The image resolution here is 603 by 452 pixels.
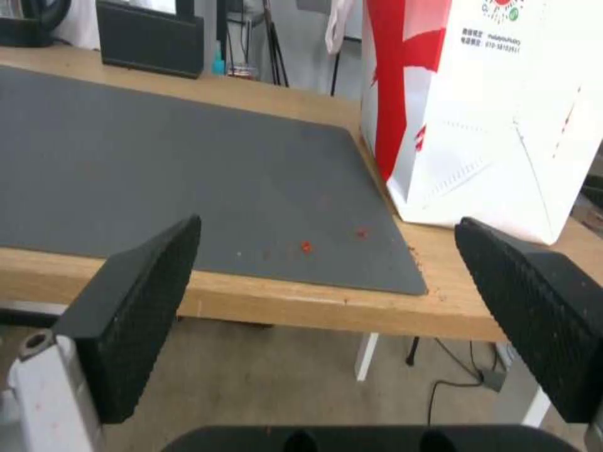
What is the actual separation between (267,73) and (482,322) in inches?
112.34

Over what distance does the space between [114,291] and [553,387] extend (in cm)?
11.0

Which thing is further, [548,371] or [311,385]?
[311,385]

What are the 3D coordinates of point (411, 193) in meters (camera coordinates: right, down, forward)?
(0.121, -0.029, 0.344)

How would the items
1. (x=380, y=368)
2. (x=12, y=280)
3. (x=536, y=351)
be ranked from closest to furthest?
1. (x=536, y=351)
2. (x=12, y=280)
3. (x=380, y=368)

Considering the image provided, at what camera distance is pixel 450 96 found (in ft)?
1.02

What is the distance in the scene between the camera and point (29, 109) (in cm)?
39.5

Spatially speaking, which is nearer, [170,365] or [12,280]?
[12,280]

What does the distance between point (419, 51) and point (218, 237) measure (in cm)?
24.6

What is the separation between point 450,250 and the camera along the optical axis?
0.33 m

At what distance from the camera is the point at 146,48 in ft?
2.18

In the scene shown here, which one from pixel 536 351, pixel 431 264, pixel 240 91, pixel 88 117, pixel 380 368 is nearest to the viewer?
pixel 536 351

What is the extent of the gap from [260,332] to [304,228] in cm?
107.0

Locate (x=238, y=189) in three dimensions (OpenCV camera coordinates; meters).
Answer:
(-0.074, -0.032, 0.345)

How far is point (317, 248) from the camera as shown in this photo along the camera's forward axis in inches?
11.17

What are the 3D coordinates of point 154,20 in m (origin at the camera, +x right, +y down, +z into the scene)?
(-0.322, -0.334, 0.647)

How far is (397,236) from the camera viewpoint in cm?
32.4

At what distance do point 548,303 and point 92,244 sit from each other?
0.28 metres

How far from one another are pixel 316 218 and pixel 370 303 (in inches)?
4.23

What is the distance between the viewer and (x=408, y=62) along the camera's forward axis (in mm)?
325

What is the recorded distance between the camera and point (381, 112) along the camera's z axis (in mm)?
379

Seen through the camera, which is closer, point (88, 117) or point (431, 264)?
point (431, 264)

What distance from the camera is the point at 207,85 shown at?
2.245 ft
